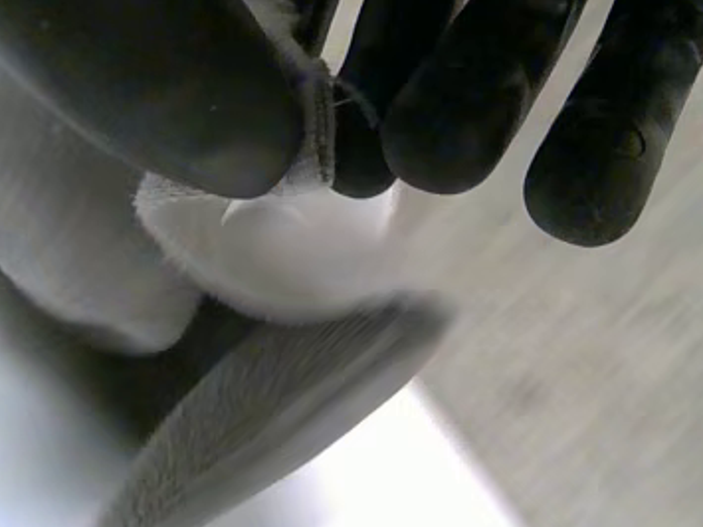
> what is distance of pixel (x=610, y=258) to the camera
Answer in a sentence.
I'd say 56 cm.
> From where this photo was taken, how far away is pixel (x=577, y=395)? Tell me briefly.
Roughly 58 cm.
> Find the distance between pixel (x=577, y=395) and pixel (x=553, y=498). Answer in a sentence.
I get 8 cm.
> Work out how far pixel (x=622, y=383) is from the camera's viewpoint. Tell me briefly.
Approximately 56 cm.
